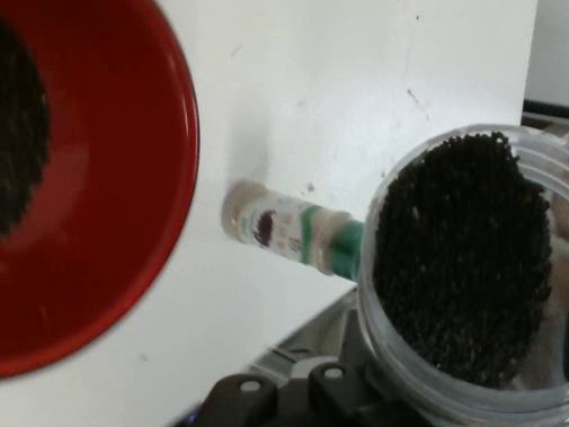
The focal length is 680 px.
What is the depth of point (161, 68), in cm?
27.7
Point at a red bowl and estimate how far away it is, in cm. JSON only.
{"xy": [124, 195], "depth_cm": 30.0}
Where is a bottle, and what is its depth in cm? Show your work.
Position in the image: (289, 230)
Edge pixels: (285, 256), (303, 200)
Apparent size = √((303 - 285)² + (256 - 200)²) = 59 px
True size ≈ 3.4 cm
Distance = focal length × true size / apparent size = 680 × 3.4 / 59 = 39.2 cm
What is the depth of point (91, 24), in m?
0.261
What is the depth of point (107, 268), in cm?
29.3
